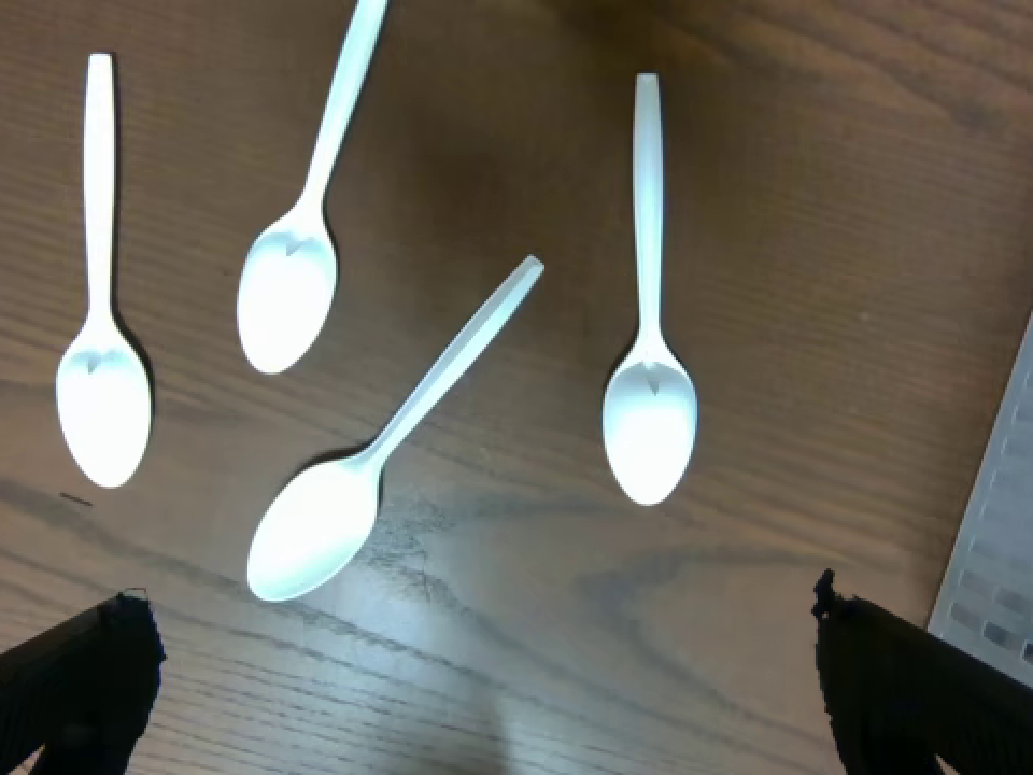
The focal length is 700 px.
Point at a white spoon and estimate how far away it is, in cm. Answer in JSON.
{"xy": [651, 395], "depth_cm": 27.9}
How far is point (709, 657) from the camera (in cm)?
28.9
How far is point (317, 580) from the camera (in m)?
0.28
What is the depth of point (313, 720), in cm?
28.9
